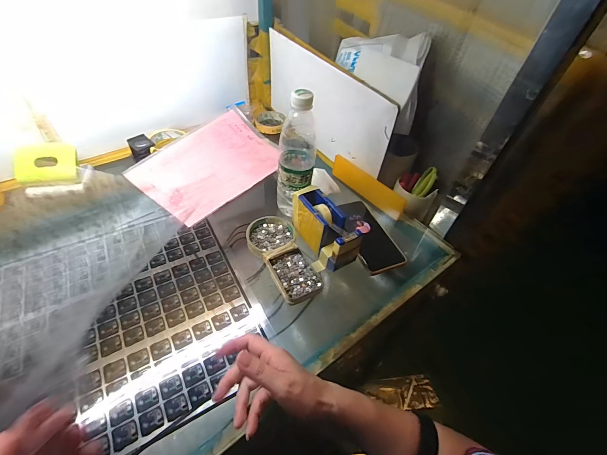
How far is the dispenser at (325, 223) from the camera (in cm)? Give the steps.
Edges: (292, 200), (358, 252)
True size: about 14.1 cm
Size in the image = sqrt((358 - 292)^2 + (252 - 200)^2) = 84 px
Focal length: about 300 px
Depth = focal length * true size / size in the image = 300 * 14.1 / 84 = 50.4 cm
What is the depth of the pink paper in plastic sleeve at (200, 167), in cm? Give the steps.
Edges: (155, 202), (260, 134)
True size: about 27.3 cm
Size in the image = sqrt((260 - 155)^2 + (202 - 134)^2) = 125 px
Depth = focal length * true size / size in the image = 300 * 27.3 / 125 = 65.5 cm
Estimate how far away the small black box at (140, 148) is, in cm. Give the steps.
Edges: (131, 154), (154, 143)
True size: about 5.5 cm
Size in the image = sqrt((154 - 131)^2 + (154 - 143)^2) = 25 px
Depth = focal length * true size / size in the image = 300 * 5.5 / 25 = 66.0 cm
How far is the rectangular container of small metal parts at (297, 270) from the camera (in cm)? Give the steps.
Edges: (280, 247), (307, 299)
True size: about 9.3 cm
Size in the image = sqrt((307 - 280)^2 + (299 - 247)^2) = 59 px
Depth = focal length * true size / size in the image = 300 * 9.3 / 59 = 47.3 cm
